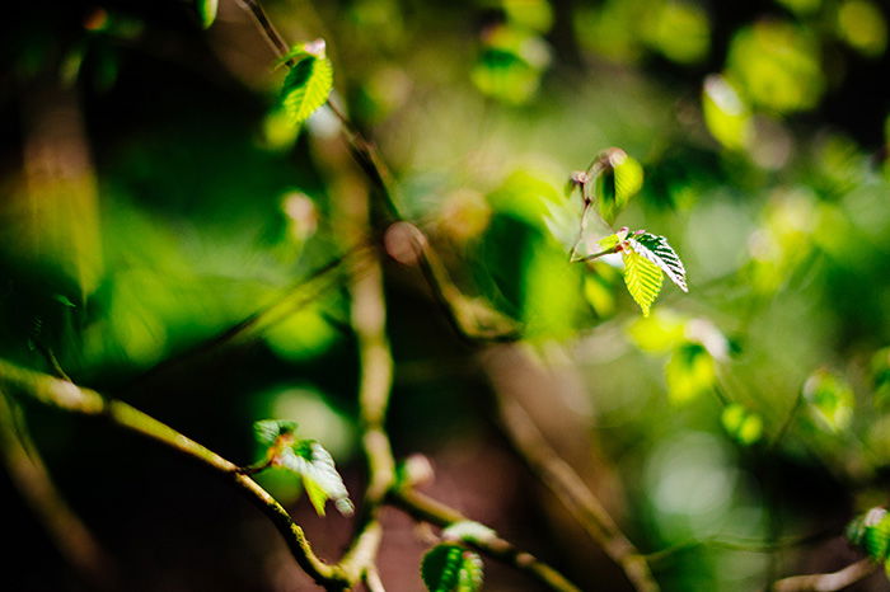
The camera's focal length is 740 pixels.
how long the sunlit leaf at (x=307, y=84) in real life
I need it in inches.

Roughly 1.1 inches.

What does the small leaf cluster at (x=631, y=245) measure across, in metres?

I'd say 0.029 metres.

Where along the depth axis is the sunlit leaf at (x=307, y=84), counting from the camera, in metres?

Roughly 0.254 metres from the viewpoint.

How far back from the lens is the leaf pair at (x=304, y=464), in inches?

The leaf pair at (x=304, y=464) sits about 9.4 inches away.

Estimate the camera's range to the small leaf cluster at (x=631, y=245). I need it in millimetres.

Approximately 231 millimetres.

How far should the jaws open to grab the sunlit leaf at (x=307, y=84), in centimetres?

1.6 centimetres or so.

